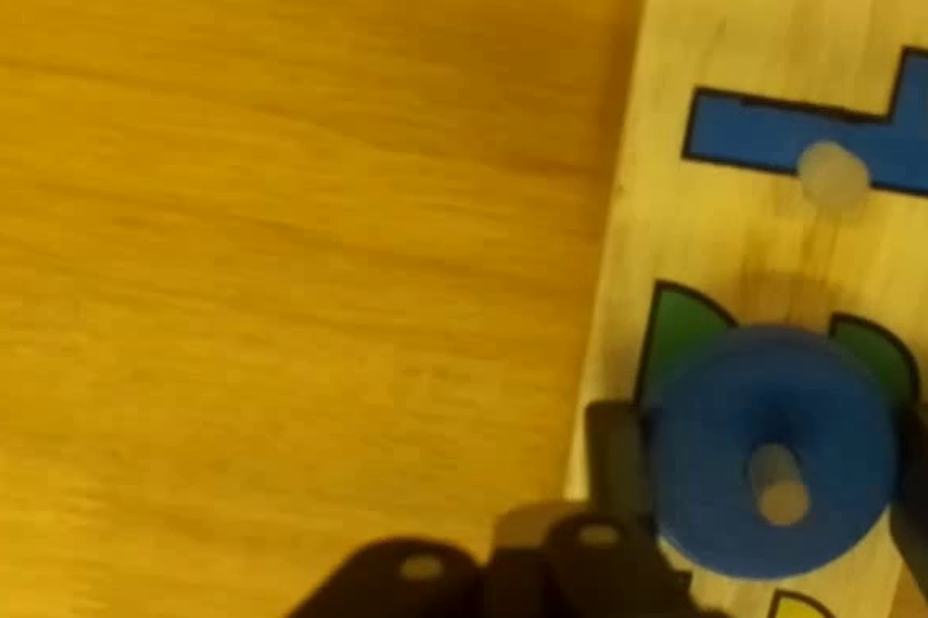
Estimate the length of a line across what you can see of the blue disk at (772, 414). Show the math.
Physical size ≈ 3.7 cm
Edge pixels: (772, 325), (772, 578)
Size in the image = 578 - 325 = 253 px
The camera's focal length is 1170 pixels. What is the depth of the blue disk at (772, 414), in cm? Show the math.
Depth = focal length · physical size / size in the image = 1170 · 3.7 / 253 = 17.1 cm
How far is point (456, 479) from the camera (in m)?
0.19
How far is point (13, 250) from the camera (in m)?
0.18
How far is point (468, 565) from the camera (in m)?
0.12
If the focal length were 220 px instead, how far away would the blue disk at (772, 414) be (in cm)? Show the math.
Depth = focal length · physical size / size in the image = 220 · 3.7 / 253 = 3.2 cm
